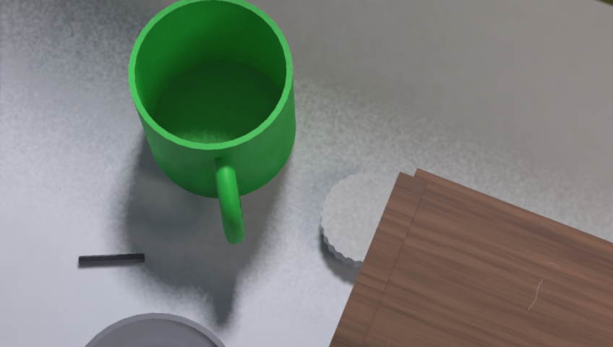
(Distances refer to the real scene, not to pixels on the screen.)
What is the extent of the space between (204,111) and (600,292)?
37.7 centimetres

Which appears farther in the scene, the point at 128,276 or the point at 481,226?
the point at 128,276

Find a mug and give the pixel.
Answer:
(215,99)

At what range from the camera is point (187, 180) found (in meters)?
0.838

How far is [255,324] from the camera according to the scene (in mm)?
841

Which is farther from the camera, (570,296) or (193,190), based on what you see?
(193,190)

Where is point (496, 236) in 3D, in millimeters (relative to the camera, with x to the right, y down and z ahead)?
(64, 21, 539)

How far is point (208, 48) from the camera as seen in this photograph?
85.9cm

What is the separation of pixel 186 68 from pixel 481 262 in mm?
370

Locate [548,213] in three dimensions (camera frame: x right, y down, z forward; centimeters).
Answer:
(12.9, 2.1, 85.6)

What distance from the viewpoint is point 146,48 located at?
803 mm

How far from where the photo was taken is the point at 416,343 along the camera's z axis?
1.736 feet

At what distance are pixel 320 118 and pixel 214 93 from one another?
0.195ft

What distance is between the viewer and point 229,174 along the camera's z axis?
2.566 feet

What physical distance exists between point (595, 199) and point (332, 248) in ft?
0.471

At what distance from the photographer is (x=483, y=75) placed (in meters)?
0.878

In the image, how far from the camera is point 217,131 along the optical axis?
0.867 m
